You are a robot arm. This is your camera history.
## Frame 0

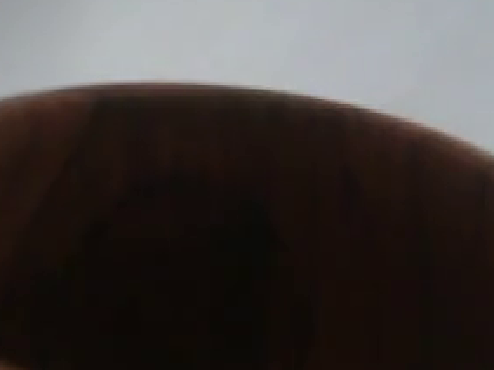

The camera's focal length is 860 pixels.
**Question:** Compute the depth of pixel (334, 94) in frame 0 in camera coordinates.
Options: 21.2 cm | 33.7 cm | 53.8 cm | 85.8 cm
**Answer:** 33.7 cm

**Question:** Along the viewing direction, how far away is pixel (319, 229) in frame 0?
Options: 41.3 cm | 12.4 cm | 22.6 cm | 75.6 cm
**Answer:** 12.4 cm

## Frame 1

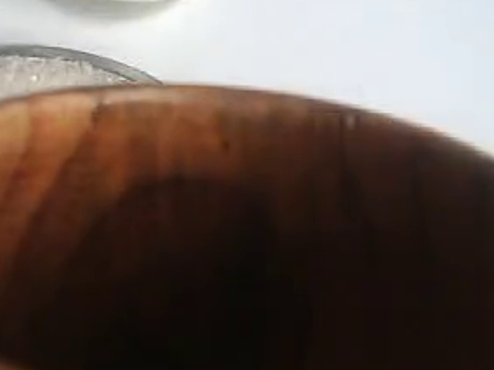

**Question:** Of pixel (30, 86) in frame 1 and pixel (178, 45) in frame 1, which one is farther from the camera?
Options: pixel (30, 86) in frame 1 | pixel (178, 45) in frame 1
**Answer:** pixel (178, 45) in frame 1

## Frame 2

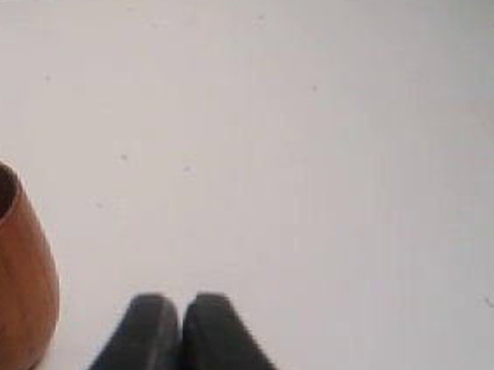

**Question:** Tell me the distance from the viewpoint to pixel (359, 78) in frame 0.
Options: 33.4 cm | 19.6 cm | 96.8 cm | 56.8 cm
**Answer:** 33.4 cm

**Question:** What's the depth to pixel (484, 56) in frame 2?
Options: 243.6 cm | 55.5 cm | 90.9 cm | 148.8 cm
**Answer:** 55.5 cm

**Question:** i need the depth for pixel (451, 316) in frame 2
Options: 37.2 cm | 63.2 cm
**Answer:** 37.2 cm

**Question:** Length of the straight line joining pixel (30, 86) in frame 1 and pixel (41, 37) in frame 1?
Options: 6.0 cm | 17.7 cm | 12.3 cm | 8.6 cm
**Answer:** 6.0 cm

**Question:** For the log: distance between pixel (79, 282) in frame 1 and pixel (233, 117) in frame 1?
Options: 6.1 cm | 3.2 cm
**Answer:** 3.2 cm

